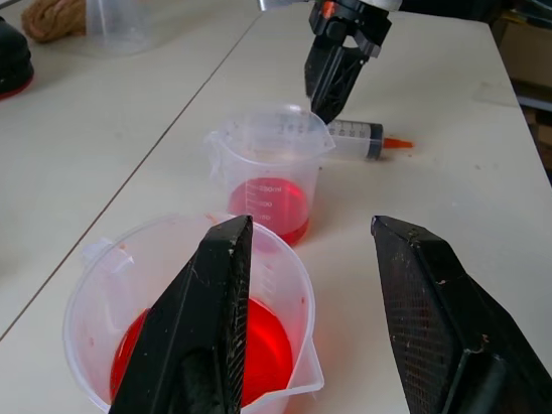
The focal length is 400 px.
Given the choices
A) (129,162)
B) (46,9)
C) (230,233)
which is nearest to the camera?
(230,233)

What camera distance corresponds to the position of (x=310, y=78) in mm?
338

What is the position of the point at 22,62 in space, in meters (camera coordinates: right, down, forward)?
(-0.287, -0.163, 0.438)

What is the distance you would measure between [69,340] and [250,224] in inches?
3.43

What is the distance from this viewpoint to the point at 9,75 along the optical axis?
16.73 inches

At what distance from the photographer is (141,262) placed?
0.643 feet

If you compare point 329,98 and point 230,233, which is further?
point 329,98

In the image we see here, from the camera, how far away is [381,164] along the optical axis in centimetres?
38.5

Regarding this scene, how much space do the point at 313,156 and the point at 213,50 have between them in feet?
1.174

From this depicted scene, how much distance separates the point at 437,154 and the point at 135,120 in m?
0.316

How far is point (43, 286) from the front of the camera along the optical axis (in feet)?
0.882

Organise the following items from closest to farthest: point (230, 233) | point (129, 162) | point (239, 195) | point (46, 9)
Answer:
point (230, 233) → point (239, 195) → point (129, 162) → point (46, 9)

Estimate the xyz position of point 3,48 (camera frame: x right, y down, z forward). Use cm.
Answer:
(-29.7, -17.3, 42.1)

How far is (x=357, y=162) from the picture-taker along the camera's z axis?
1.264 ft

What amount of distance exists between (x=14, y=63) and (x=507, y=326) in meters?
0.521

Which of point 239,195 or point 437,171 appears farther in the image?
point 437,171

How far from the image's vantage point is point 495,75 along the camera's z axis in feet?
1.818

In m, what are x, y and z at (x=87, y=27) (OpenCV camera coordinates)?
(-0.248, -0.236, 0.508)

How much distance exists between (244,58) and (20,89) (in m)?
0.272

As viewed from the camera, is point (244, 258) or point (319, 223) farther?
point (319, 223)

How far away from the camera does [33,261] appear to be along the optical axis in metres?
0.282

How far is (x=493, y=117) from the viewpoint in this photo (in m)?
0.468

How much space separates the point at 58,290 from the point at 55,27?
0.419 metres
